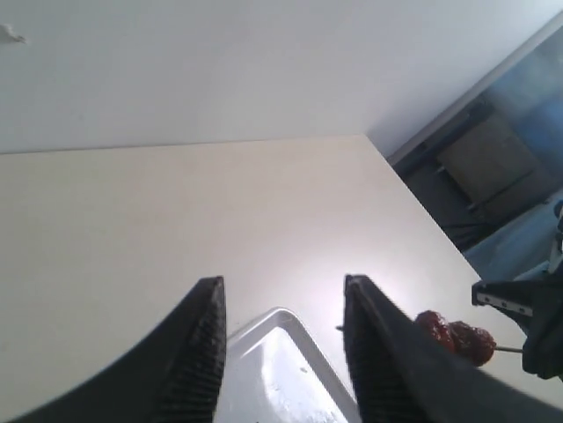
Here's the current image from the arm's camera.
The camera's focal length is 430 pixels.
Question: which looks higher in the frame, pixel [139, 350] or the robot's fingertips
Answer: The robot's fingertips.

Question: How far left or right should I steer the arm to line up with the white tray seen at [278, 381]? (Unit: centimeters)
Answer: Left by 0.3 cm.

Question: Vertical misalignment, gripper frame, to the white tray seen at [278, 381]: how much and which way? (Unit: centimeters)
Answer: Down by 24.1 cm.

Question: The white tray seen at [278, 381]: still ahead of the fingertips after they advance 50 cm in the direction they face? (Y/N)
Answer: N.

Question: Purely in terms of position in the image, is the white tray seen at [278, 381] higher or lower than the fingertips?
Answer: Lower.

